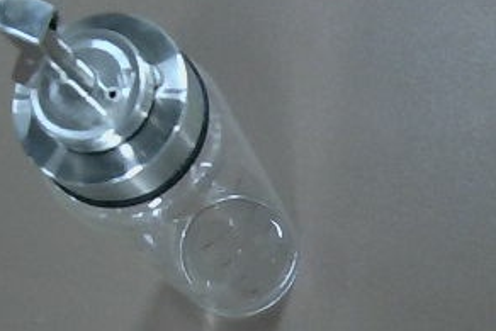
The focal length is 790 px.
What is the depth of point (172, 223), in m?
0.241
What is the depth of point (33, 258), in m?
0.386
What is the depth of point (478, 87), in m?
0.372
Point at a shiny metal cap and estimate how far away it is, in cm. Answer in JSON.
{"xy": [109, 99], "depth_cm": 20.4}
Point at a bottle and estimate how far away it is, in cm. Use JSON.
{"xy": [135, 138], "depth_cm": 20.9}
